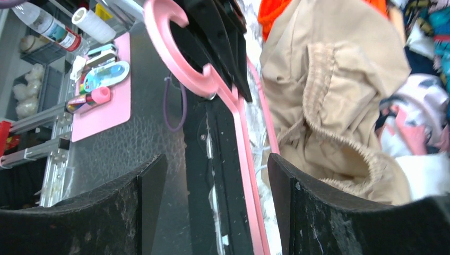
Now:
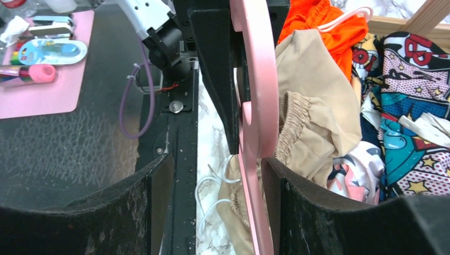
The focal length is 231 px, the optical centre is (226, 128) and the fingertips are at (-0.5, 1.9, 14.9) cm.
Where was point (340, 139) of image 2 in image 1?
[379, 79]
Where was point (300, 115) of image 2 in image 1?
[325, 64]
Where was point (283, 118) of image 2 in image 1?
[308, 72]
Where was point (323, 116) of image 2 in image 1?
[352, 58]
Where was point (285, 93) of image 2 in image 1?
[306, 46]
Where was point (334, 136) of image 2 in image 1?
[371, 77]
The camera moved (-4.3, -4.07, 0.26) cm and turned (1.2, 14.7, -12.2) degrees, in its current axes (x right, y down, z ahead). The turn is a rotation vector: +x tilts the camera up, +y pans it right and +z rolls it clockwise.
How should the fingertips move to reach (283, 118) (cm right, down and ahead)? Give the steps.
Match in image 1: (308, 72)
Lens distortion: small
Corrected for the turn = (308, 72) rotated by (-1.2, -14.7, 12.2) degrees = (254, 92)
Disparity in x = 254 − 283 = -29 px
Pixels from centre = 254 − 226 = 28 px
Depth = (focal length × move right − pixels from centre × move ahead) ÷ disparity = (231 × (-4.3) − 28 × 0.26) ÷ (-29) = (-993.3 − 7.28) ÷ (-29) = -1000.58 ÷ (-29) = 34.5 cm
Right of the camera = (x − centre x) × depth ÷ focal length = (283 − 226) × 34.5 ÷ 231 = 8.5 cm
Down from the camera = (y − centre y) × depth ÷ focal length = (118 − 128) × 34.5 ÷ 231 = -1.5 cm
Offset = (right, down, depth) − fingertips = (8.5, -1.5, 34.5) − (-0.5, 1.9, 14.9) = (9.0, -3.4, 19.6) cm
Would the fingertips close on that exact spot? no
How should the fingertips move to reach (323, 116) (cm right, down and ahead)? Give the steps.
Match in image 1: (352, 58)
Lens distortion: small
Corrected for the turn = (352, 58) rotated by (-1.2, -14.7, 12.2) degrees = (293, 89)
Disparity in x = 293 − 323 = -30 px
Pixels from centre = 293 − 226 = 67 px
Depth = (focal length × move right − pixels from centre × move ahead) ÷ disparity = (231 × (-4.3) − 67 × 0.26) ÷ (-30) = (-993.3 − 17.42) ÷ (-30) = -1010.72 ÷ (-30) = 33.7 cm
Right of the camera ≈ 14.3 cm
Down from the camera ≈ -1.8 cm
Offset = (right, down, depth) − fingertips = (14.3, -1.8, 33.7) − (-0.5, 1.9, 14.9) = (14.8, -3.7, 18.8) cm
Would the fingertips close on that exact spot? no
